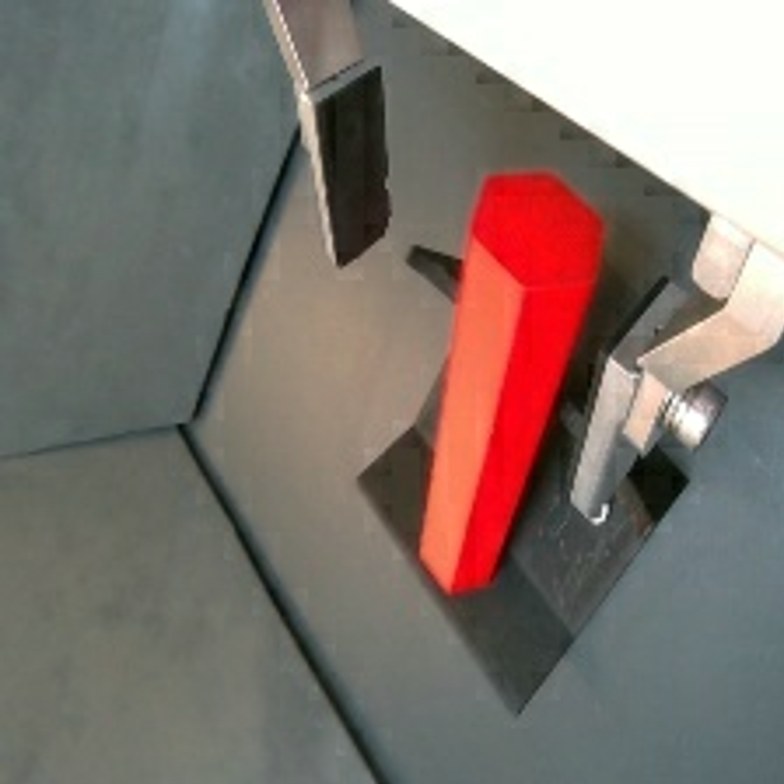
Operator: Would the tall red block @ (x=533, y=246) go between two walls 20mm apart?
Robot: No
